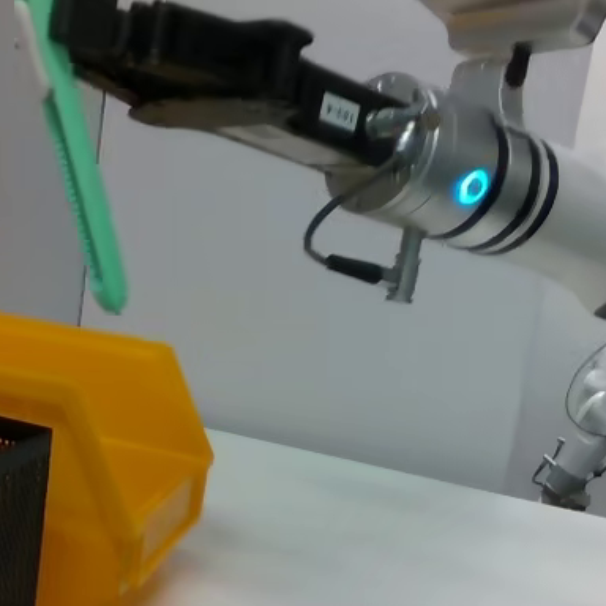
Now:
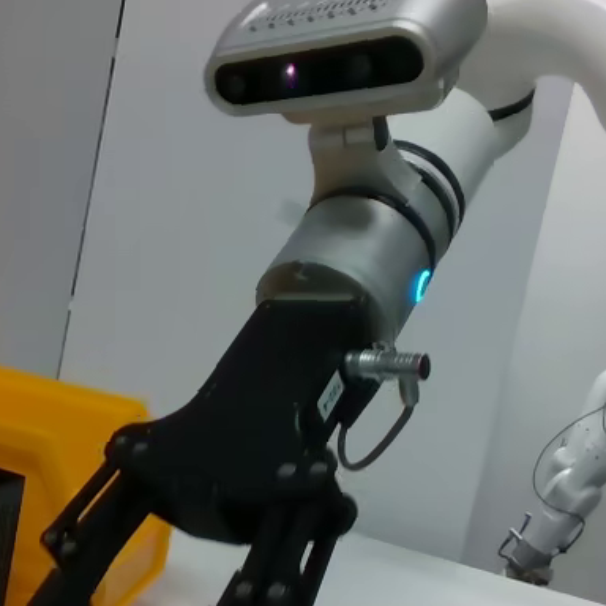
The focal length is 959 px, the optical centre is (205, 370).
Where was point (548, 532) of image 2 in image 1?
[582, 456]
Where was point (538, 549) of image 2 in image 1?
[573, 474]
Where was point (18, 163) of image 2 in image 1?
[24, 103]
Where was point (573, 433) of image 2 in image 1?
[605, 355]
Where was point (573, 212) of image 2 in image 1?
[598, 127]
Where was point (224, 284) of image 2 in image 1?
[245, 220]
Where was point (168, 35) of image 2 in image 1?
out of view
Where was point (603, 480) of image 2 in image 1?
out of view
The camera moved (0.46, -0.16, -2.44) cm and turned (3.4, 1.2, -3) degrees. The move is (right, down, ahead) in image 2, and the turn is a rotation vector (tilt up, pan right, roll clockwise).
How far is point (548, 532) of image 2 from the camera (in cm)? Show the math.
Same point in image 1: (582, 456)
Lens distortion: small
Without the rotation = (582, 456) rotated by (-3.4, -1.2, 3) degrees = (555, 532)
Parallax in x = 555 − 548 = 7 px, too small to triangulate
Depth by eye ≈ 199.7 cm
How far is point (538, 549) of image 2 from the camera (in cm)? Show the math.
Same point in image 1: (573, 474)
Lens distortion: small
Without the rotation = (573, 474) rotated by (-3.4, -1.2, 3) degrees = (546, 550)
Parallax in x = 546 − 538 = 8 px, too small to triangulate
Depth by eye ≈ 202.8 cm
